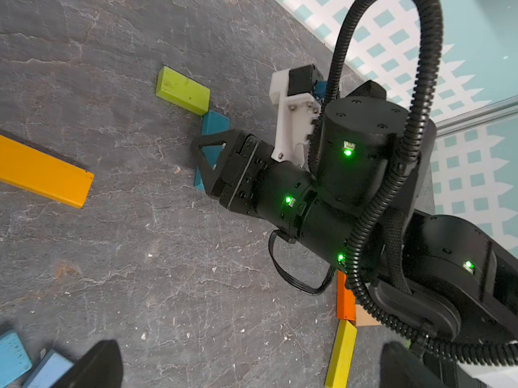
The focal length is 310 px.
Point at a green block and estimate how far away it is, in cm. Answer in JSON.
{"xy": [179, 90], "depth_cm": 35.1}
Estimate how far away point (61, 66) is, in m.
0.29
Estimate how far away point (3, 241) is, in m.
0.24
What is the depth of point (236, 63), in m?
0.44
